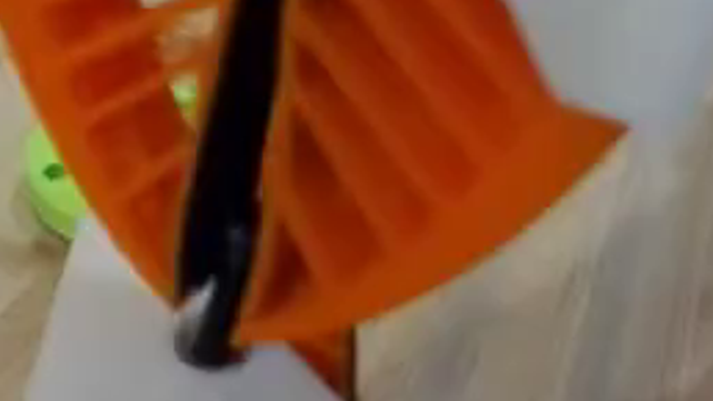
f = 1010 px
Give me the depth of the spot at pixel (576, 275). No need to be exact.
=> That's 0.40m.
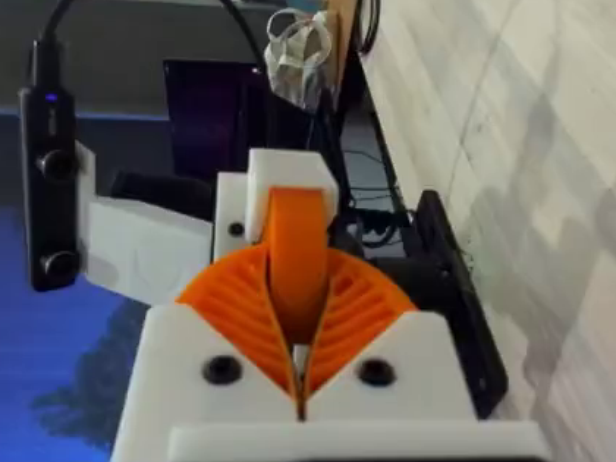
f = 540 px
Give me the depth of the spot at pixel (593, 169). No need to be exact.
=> That's 0.28m.
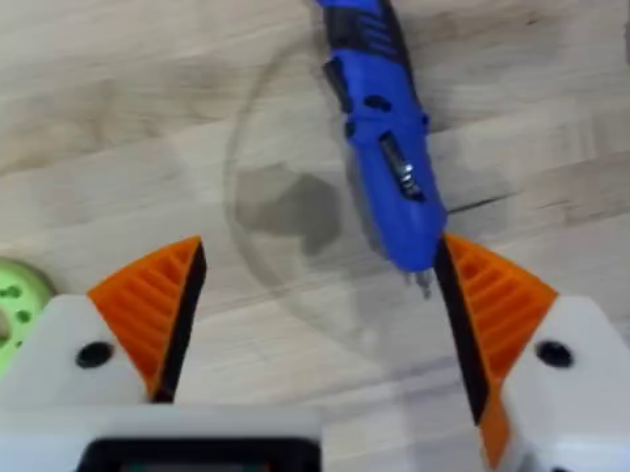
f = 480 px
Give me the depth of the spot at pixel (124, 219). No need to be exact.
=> That's 0.35m.
